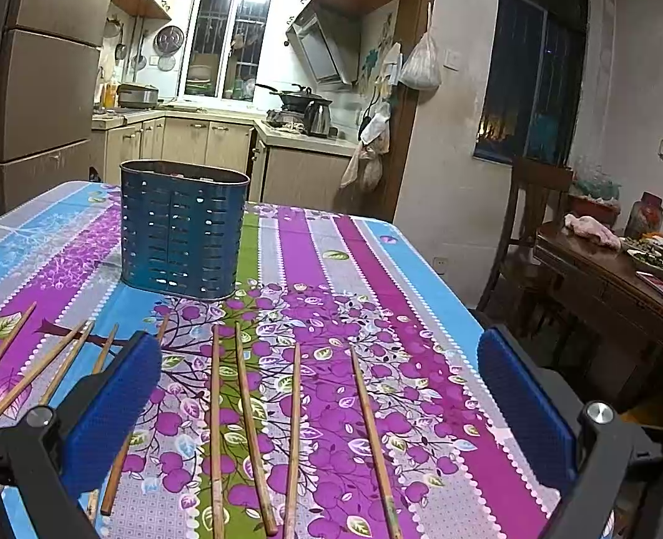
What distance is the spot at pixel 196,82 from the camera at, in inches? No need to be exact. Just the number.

125

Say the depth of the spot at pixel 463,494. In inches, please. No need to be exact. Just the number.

10

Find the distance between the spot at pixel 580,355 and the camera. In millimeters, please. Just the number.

1450

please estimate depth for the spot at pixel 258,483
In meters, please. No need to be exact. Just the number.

0.23

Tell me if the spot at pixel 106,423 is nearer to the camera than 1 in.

No.

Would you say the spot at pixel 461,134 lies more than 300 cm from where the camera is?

No.

